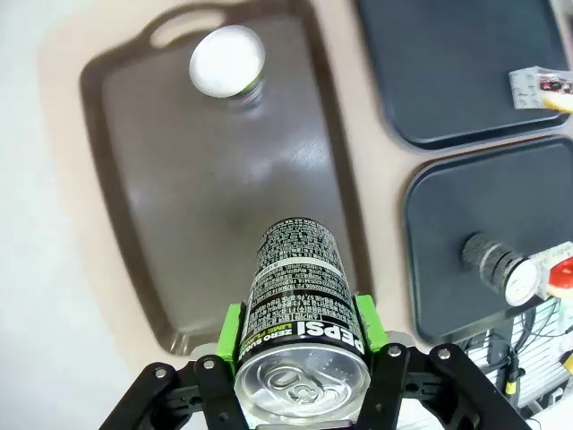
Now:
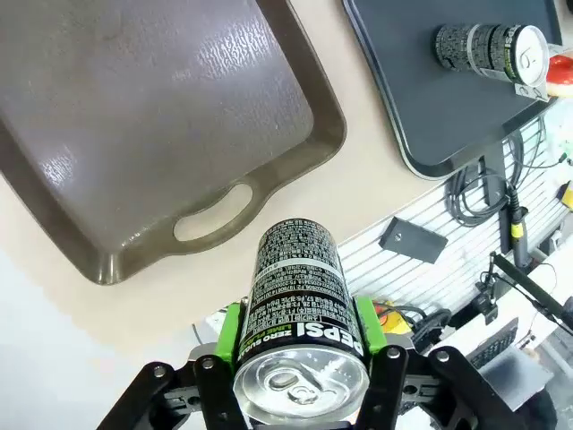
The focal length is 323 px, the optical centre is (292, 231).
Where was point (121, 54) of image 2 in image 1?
[235, 208]
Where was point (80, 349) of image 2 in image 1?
[121, 384]
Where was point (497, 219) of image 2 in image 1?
[495, 375]
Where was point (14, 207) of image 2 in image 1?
[117, 272]
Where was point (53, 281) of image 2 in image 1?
[126, 332]
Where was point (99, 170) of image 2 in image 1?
[195, 278]
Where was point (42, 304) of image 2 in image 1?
[108, 343]
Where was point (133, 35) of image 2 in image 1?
[247, 198]
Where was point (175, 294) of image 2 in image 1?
hidden
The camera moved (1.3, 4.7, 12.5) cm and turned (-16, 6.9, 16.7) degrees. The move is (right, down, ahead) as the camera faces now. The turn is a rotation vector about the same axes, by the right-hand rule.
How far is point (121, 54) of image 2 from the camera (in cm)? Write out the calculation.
Match in image 1: (235, 208)
Lens distortion: too large to triangulate
Estimated depth ≈ 21.0 cm
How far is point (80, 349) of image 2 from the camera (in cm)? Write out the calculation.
Match in image 1: (121, 384)
Lens distortion: too large to triangulate
Estimated depth ≈ 34.3 cm
